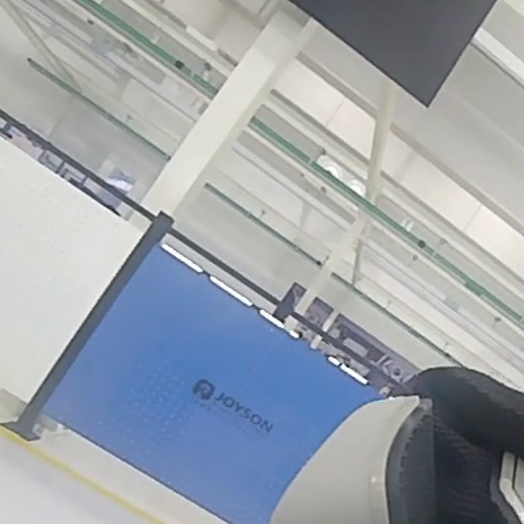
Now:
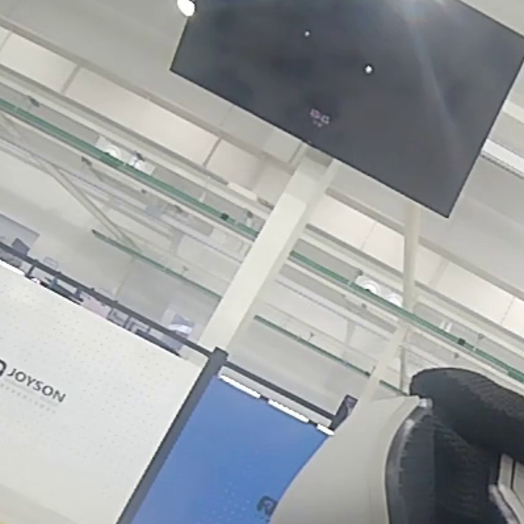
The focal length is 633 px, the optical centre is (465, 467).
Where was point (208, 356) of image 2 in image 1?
[151, 220]
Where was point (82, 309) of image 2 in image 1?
[11, 147]
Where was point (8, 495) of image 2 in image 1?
out of view
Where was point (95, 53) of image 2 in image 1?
out of view
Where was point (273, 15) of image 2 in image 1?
out of view
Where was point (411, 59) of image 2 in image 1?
out of view
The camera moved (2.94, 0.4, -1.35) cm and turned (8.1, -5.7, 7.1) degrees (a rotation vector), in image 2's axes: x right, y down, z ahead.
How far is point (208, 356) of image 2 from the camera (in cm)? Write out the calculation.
Same point in image 1: (151, 220)
Lens distortion: too large to triangulate
Depth ~ 318.2 cm
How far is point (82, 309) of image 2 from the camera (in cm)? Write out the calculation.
Same point in image 1: (11, 147)
Lens distortion: too large to triangulate
Depth ~ 308.8 cm
